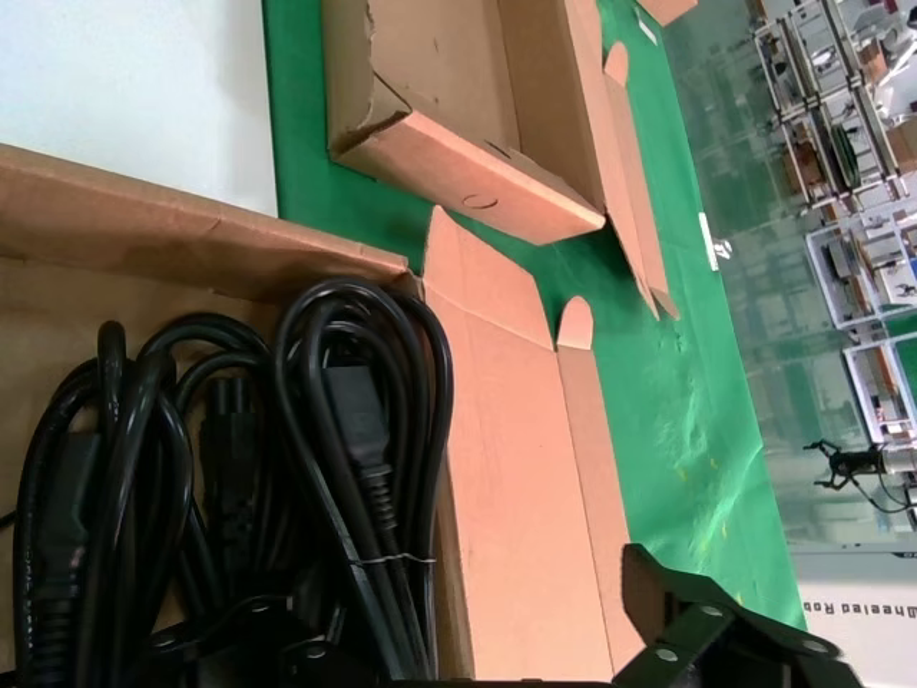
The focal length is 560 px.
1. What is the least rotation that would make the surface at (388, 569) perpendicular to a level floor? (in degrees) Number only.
75
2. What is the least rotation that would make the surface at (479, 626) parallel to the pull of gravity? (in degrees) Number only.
69
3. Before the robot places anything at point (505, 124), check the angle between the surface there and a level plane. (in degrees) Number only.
0
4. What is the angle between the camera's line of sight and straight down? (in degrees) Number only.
48
